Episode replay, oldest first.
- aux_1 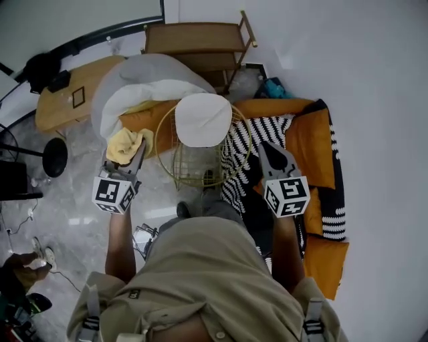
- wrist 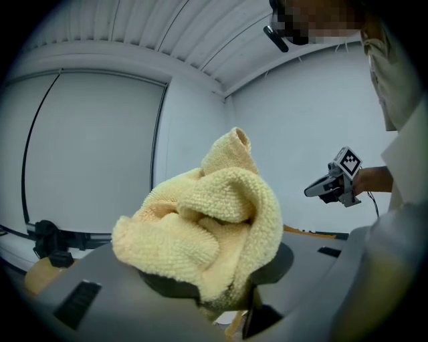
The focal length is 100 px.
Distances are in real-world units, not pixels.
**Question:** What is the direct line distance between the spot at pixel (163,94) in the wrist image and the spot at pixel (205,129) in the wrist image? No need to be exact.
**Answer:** 33in

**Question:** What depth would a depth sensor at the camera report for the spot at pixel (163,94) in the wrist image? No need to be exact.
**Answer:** 45in

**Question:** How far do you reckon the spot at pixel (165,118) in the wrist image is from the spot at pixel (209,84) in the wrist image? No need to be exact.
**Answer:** 40in

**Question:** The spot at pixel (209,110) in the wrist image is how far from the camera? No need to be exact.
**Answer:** 56in

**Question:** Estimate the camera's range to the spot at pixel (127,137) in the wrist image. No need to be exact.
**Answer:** 35in

